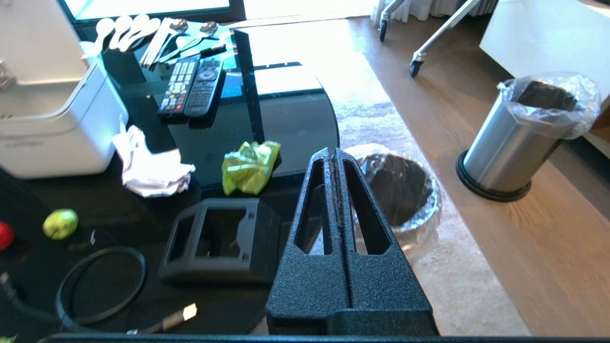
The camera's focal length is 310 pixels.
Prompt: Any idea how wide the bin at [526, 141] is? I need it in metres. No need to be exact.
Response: 0.21m.

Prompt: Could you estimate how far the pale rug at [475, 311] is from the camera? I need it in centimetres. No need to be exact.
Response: 76cm.

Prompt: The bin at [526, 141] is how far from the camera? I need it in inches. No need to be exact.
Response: 32in.

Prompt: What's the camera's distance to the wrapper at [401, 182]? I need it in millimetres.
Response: 696mm.

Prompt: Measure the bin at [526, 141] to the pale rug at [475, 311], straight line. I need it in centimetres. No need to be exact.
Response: 46cm.

